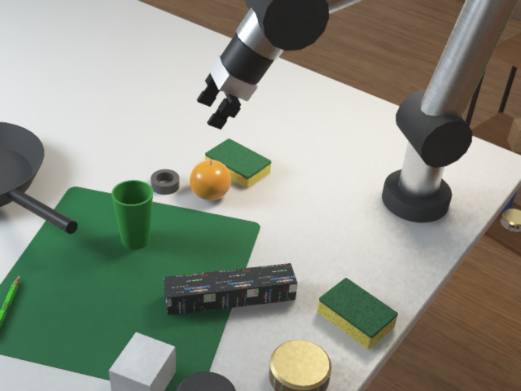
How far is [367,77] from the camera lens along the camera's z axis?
10.328 ft

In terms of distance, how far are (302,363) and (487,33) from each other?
0.562m

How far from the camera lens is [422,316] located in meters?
2.107

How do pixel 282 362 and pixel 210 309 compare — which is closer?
pixel 282 362

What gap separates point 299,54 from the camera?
3276mm

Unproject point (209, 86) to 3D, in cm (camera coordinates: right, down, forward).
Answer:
(-7.6, -16.3, 110.2)

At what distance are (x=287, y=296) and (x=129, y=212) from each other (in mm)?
278

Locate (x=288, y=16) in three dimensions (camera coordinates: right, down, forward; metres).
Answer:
(0.037, -0.236, 0.972)

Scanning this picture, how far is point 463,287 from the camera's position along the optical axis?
7.244ft

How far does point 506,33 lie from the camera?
11.666ft

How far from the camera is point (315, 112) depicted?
1.568 metres

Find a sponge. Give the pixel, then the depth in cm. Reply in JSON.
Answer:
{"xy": [357, 313], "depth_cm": 108.9}

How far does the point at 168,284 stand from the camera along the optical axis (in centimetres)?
109.9

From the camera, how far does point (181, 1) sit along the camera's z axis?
362.6 centimetres

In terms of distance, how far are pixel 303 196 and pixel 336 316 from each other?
0.308 m

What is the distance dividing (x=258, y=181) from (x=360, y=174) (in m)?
0.198

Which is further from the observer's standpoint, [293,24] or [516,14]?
[516,14]

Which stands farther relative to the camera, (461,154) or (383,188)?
(383,188)
